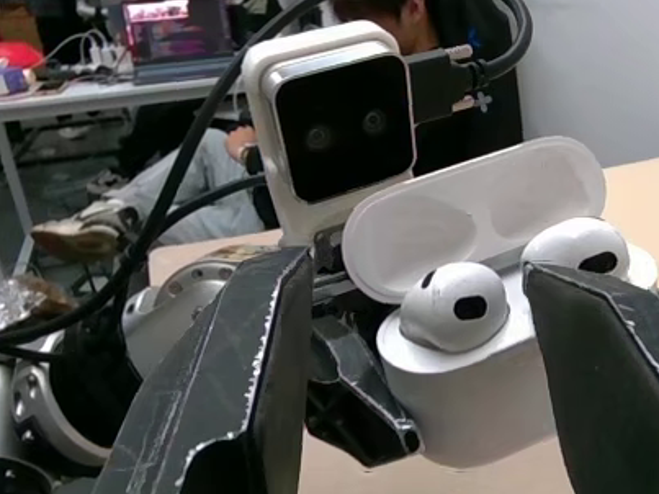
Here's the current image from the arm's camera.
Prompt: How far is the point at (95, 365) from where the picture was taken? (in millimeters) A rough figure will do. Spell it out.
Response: Two hundred eighty-nine millimetres

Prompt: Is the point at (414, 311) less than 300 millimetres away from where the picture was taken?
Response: Yes

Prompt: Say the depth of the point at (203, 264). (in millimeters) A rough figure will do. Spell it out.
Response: Two hundred eighty-two millimetres

